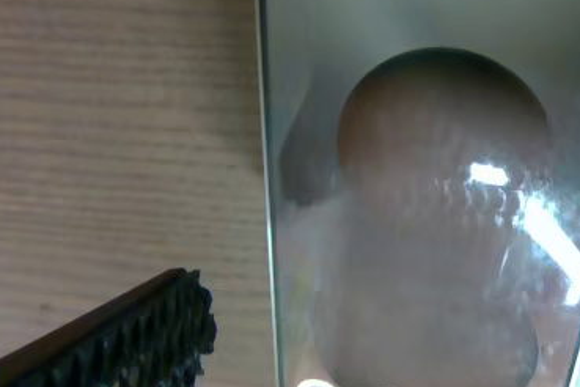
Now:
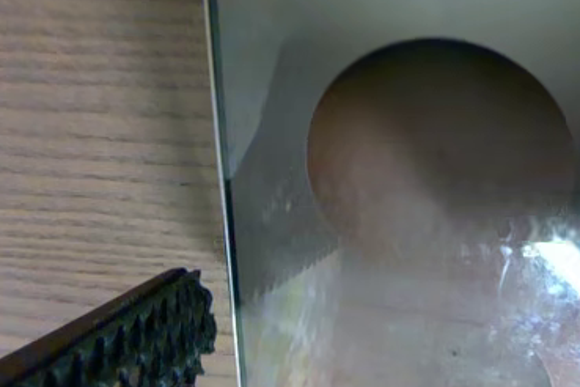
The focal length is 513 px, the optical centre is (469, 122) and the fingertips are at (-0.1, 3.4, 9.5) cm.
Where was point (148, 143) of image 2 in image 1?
[202, 133]
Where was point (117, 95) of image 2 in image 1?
[178, 92]
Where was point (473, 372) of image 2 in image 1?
[472, 326]
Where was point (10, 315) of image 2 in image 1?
[80, 279]
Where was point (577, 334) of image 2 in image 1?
[558, 290]
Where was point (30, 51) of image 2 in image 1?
[107, 57]
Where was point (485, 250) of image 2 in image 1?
[481, 220]
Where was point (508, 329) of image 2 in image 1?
[501, 288]
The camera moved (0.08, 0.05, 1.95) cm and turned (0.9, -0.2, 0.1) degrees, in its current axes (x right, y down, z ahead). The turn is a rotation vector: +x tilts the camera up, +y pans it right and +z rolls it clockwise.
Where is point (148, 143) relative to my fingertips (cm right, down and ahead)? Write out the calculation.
Match in image 1: (202, 133)
Lens distortion: small
Corrected for the turn = (202, 133) rotated by (-0.9, 0.2, -0.1) degrees = (204, 142)
Parallax in x = 204 - 148 = 56 px
Pixels from centre = 204 - 469 = -265 px
Depth = (focal length * move right - pixels from centre * move ahead) / parallax = (513 * 0.08 - (-265) * 1.95) / 56 = (41.04 - (-516.75)) / 56 = 557.79 / 56 = 10.0 cm
Right of the camera = (x - centre x) * depth / focal length = (148 - 469) * 10.0 / 513 = -6.3 cm
Down from the camera = (y - centre y) * depth / focal length = (143 - 122) * 10.0 / 513 = 0.4 cm
Offset = (right, down, depth) - fingertips = (-6.3, 0.4, 10.0) - (-0.1, 3.4, 9.5) = (-6.2, -3.0, 0.5) cm
Between the fingers? no
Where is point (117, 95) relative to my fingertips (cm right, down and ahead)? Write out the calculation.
Match in image 1: (178, 92)
Lens distortion: small
Corrected for the turn = (178, 92) rotated by (-0.9, 0.2, -0.1) degrees = (181, 101)
Parallax in x = 181 - 117 = 64 px
Pixels from centre = 181 - 469 = -288 px
Depth = (focal length * move right - pixels from centre * move ahead) / parallax = (513 * 0.08 - (-288) * 1.95) / 64 = (41.04 - (-561.6)) / 64 = 602.64 / 64 = 9.4 cm
Right of the camera = (x - centre x) * depth / focal length = (117 - 469) * 9.4 / 513 = -6.4 cm
Down from the camera = (y - centre y) * depth / focal length = (95 - 122) * 9.4 / 513 = -0.5 cm
Offset = (right, down, depth) - fingertips = (-6.4, -0.5, 9.4) - (-0.1, 3.4, 9.5) = (-6.3, -3.9, -0.1) cm
Between the fingers? no
